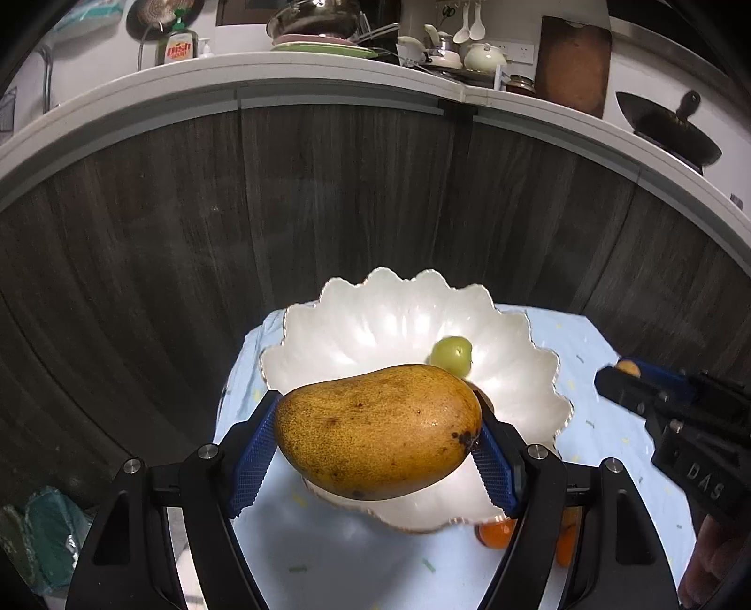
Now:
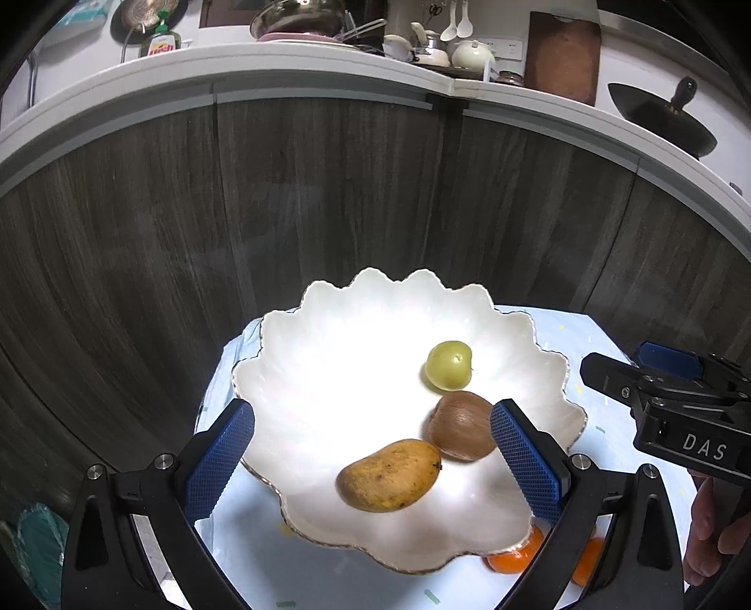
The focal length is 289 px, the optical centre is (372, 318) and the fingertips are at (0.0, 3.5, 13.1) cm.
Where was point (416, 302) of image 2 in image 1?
[423, 299]
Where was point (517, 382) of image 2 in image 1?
[511, 375]
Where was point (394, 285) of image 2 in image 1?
[403, 284]
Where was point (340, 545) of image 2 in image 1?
[352, 508]
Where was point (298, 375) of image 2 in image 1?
[316, 362]
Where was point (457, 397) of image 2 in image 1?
[458, 386]
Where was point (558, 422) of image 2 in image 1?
[544, 413]
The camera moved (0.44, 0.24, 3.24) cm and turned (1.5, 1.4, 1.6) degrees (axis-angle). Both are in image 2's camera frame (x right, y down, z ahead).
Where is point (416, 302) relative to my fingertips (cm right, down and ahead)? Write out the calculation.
Match in image 1: (423, 299)
Lens distortion: small
Corrected for the turn = (423, 299) rotated by (-1.5, -1.4, -1.6) degrees = (415, 305)
Parallax in y = 305 − 302 = 3 px, too small to triangulate
Depth ≈ 31.6 cm
Right of the camera = (x − centre x) × depth ÷ focal length = (416 − 372) × 31.6 ÷ 289 = 4.8 cm
Down from the camera = (y − centre y) × depth ÷ focal length = (302 − 318) × 31.6 ÷ 289 = -1.7 cm
From the fingertips = (right, down, depth) − fingertips = (4.8, -1.7, 31.6) − (0.0, 3.5, 13.1) = (4.8, -5.2, 18.5) cm
Between the fingers? no
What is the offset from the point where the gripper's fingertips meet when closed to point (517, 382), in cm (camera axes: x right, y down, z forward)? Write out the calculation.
Match in image 1: (511, 375)
Lens distortion: significant, but it mostly cancels in the depth
Corrected for the turn = (511, 375) rotated by (-1.5, -1.4, -1.6) degrees = (505, 378)
Parallax in x = 505 − 517 = -12 px
Pixels from centre = 505 − 372 = 133 px
Depth = (focal length × move right − pixels from centre × move ahead) ÷ parallax = (289 × 0.44 − 133 × 3.24) ÷ (-12) = (127.16 − 430.92) ÷ (-12) = -303.76 ÷ (-12) = 25.3 cm
Right of the camera ≈ 14.2 cm
Down from the camera ≈ 6.2 cm
From the fingertips = (right, down, depth) − fingertips = (14.2, 6.2, 25.3) − (0.0, 3.5, 13.1) = (14.2, 2.7, 12.2) cm
Between the fingers? no
